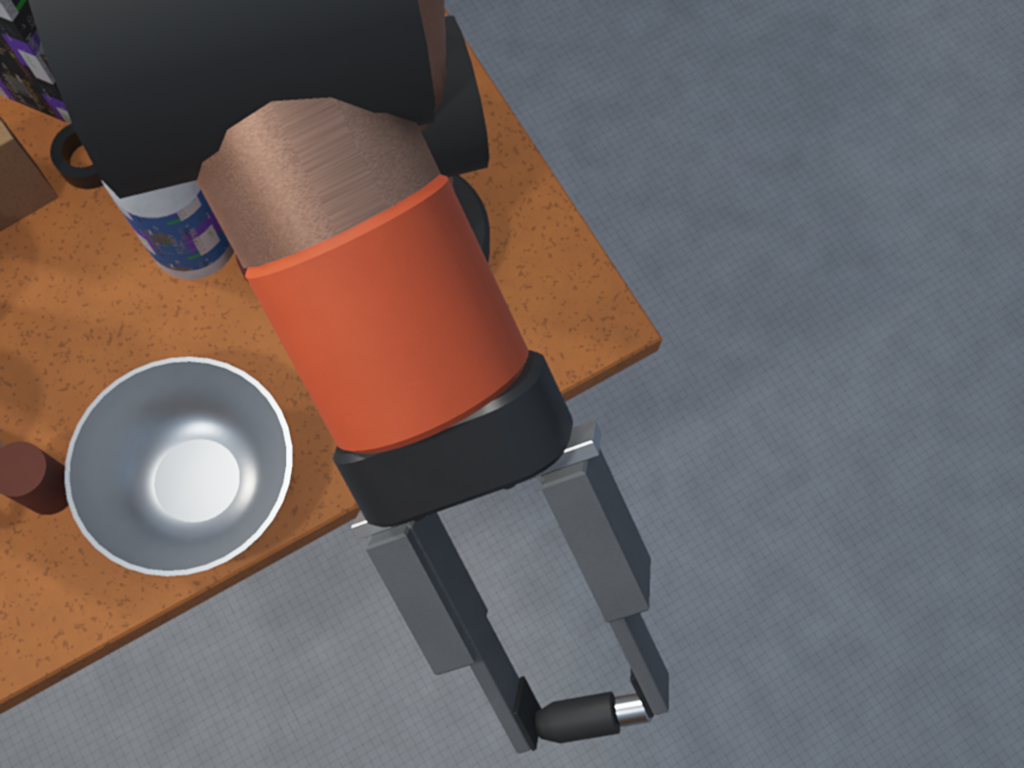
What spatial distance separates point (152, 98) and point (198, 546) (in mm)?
521

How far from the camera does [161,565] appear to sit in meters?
0.76

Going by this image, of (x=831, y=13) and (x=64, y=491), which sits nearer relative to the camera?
(x=64, y=491)

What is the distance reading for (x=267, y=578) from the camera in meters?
1.72

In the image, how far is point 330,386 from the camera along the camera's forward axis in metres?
0.36

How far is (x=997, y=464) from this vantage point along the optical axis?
179.0cm

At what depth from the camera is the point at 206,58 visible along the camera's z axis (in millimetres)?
311

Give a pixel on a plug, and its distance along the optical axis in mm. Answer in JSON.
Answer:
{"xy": [589, 717], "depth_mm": 425}

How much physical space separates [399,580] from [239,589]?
138.1 centimetres

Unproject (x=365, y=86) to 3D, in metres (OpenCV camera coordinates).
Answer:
(-0.042, -0.086, 0.329)

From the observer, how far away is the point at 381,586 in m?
1.72

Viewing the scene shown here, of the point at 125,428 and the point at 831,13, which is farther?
the point at 831,13

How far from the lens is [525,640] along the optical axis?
1694mm

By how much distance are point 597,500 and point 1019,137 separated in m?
1.87

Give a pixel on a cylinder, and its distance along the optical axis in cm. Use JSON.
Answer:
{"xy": [32, 478], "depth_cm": 74.9}

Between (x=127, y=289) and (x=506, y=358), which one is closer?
(x=506, y=358)

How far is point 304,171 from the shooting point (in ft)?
1.08

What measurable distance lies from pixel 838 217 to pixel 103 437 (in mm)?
1440

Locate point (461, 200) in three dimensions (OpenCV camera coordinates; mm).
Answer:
(-37, -136, 845)
